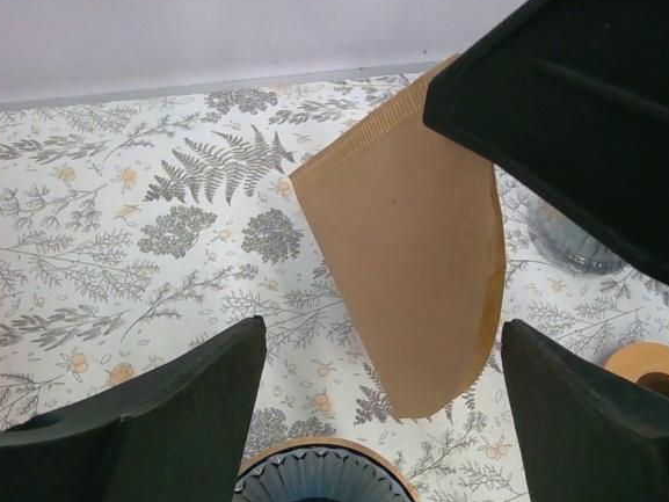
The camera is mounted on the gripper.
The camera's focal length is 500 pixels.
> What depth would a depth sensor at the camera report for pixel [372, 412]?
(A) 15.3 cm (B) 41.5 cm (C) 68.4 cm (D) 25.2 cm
B
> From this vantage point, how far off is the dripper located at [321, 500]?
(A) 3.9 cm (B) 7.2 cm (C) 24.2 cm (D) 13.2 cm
C
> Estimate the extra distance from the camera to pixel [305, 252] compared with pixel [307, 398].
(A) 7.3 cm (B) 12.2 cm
A
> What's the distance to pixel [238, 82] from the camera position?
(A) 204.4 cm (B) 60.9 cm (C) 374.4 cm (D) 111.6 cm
B
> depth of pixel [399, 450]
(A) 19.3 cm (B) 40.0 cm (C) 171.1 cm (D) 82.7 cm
B
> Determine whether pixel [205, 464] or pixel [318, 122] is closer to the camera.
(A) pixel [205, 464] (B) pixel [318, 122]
A
